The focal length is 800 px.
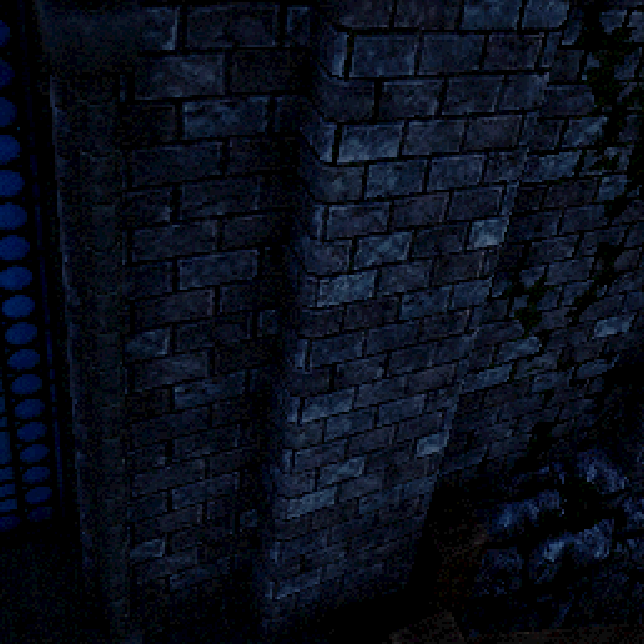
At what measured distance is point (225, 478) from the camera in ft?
15.2

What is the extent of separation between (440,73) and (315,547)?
2972mm

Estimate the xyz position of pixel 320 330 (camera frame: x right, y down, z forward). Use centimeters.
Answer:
(2, 2, 373)

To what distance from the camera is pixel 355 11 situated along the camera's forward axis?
271cm

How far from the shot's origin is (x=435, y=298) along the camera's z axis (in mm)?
3887

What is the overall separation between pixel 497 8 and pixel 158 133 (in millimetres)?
1397

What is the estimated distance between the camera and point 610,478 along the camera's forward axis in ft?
20.2

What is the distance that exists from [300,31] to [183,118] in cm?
56

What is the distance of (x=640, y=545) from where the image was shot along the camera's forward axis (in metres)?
6.38

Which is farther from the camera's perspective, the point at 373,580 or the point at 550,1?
the point at 373,580

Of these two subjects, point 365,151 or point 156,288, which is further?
point 156,288

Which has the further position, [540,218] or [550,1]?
[540,218]

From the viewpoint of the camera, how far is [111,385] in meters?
3.49

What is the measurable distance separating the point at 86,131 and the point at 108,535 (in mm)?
2131

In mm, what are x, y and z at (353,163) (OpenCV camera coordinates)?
(135, -644, 3157)

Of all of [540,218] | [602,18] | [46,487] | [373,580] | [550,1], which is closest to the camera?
[550,1]

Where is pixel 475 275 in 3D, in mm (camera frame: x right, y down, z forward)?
(771, -238, 3892)

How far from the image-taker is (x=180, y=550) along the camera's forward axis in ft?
16.1

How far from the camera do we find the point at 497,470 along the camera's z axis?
5.82 m

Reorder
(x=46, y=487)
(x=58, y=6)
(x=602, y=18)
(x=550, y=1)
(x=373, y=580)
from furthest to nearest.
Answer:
(x=373, y=580) → (x=46, y=487) → (x=602, y=18) → (x=550, y=1) → (x=58, y=6)

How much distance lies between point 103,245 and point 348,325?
1.22m

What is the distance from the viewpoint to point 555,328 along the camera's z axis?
4971 mm

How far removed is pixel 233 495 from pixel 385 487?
2.79ft
